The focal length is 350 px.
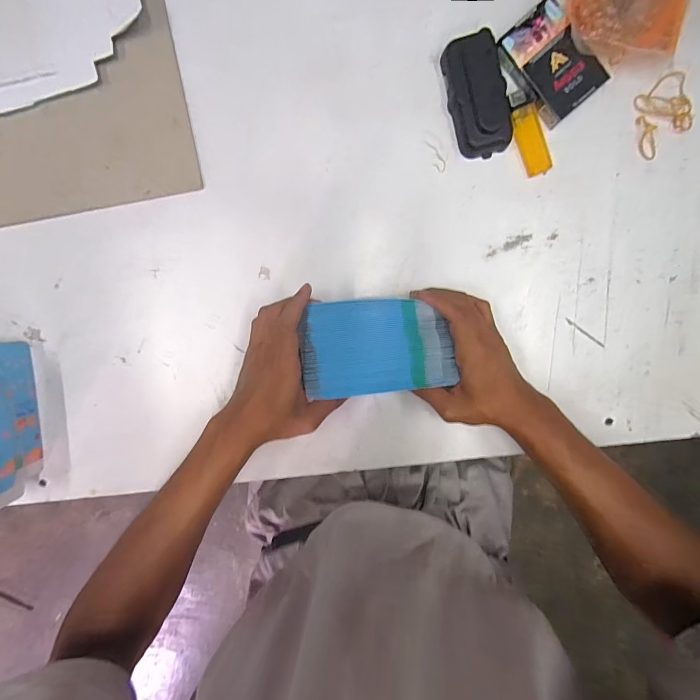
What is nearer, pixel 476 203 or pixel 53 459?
pixel 476 203

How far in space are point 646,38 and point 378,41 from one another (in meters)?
0.25

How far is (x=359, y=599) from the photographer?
255 mm

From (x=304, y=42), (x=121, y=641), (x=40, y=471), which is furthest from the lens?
(x=40, y=471)

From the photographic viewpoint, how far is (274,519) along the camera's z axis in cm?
42.1

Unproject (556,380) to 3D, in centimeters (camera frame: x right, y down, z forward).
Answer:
(22.6, 3.3, 38.0)

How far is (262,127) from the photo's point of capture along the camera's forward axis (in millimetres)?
354

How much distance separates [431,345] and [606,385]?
8.60 inches

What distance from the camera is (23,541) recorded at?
1.12 metres

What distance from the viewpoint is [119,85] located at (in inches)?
13.52

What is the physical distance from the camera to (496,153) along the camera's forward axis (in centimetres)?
35.3

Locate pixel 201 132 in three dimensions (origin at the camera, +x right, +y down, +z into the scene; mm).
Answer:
(-151, -221, 352)

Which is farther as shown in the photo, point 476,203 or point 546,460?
point 476,203

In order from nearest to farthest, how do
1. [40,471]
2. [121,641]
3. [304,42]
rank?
1. [121,641]
2. [304,42]
3. [40,471]

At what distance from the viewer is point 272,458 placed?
39.7 centimetres

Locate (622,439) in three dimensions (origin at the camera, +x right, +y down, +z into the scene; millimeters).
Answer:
(302, 99, 384)

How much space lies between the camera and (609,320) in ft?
1.22

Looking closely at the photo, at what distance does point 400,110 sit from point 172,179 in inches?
9.63

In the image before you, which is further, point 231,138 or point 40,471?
point 40,471

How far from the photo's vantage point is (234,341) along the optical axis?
0.38 m

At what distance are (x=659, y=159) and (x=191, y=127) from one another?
0.48 meters

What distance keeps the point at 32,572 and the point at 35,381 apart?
1.25m

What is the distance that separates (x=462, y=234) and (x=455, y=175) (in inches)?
2.35
